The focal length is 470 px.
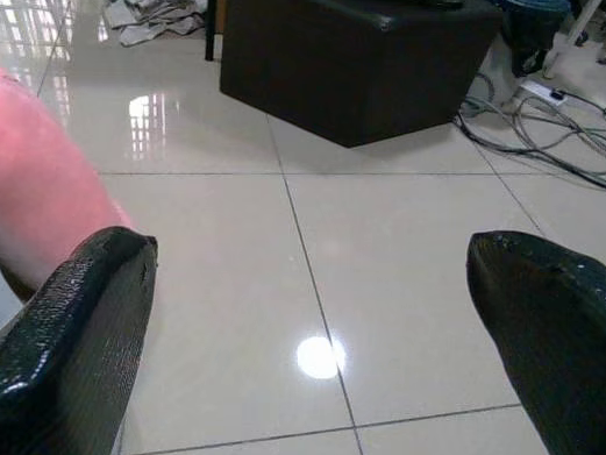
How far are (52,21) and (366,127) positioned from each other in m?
0.904

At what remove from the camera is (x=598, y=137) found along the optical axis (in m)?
1.247

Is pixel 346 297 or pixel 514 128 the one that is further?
pixel 514 128

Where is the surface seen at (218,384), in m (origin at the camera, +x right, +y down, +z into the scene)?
(-0.118, 0.217, 0.652)

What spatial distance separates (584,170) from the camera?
1141mm

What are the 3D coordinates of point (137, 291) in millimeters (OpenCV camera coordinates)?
(-31, 12, 88)

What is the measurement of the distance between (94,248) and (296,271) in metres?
0.732

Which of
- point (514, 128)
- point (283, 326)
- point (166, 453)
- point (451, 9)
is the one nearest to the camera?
point (166, 453)

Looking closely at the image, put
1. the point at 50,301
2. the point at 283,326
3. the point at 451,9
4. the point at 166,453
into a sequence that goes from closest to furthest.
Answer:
the point at 50,301 → the point at 166,453 → the point at 283,326 → the point at 451,9

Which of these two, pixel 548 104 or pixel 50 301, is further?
pixel 548 104

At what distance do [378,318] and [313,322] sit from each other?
0.108m

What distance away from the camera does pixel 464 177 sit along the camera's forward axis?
3.417 ft

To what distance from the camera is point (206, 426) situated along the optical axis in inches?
24.12

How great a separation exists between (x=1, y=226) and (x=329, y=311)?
0.477m

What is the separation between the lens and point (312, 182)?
0.951m

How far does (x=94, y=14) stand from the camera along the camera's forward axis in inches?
50.42

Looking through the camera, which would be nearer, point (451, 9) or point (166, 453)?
point (166, 453)

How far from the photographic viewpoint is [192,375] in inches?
25.72

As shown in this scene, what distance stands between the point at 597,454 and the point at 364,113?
95.4 centimetres

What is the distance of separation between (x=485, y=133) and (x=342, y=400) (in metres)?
0.799

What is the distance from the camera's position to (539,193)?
104.8 centimetres

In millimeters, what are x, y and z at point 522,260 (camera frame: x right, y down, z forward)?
(38, 6, 84)

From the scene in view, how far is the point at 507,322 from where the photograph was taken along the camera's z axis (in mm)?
90
